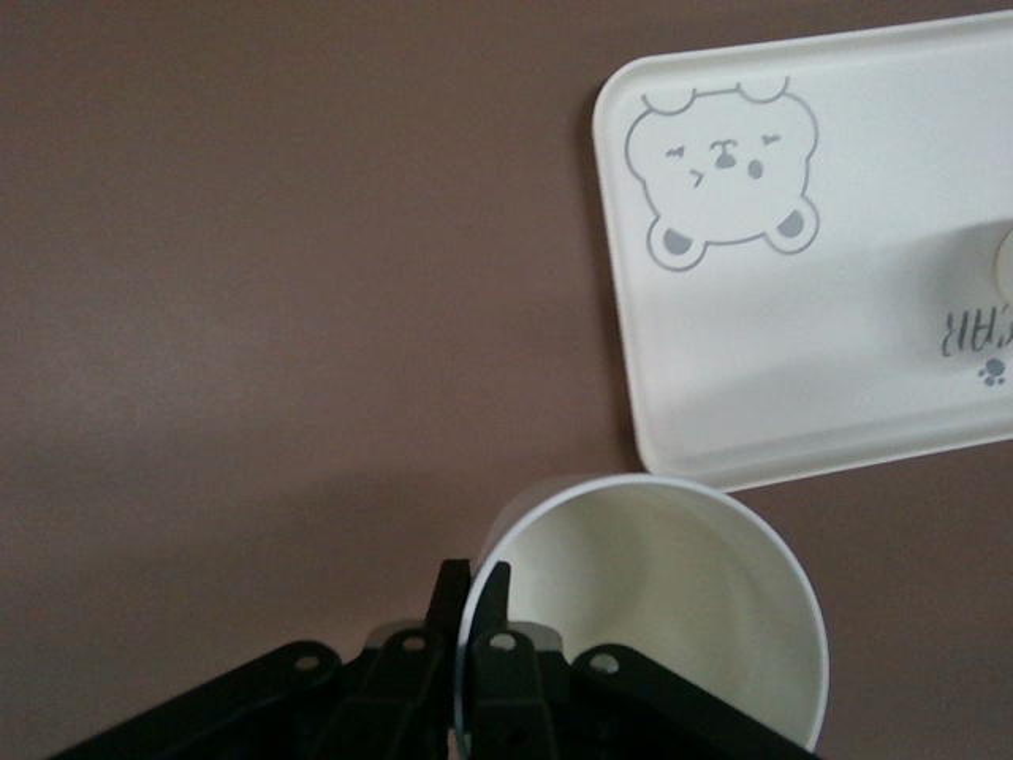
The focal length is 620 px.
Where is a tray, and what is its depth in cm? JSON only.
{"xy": [808, 193], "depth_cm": 31.8}
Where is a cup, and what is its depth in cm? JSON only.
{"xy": [649, 562], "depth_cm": 19.9}
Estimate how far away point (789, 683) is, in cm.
15.0
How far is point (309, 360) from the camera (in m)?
0.305
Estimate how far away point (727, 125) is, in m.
0.312
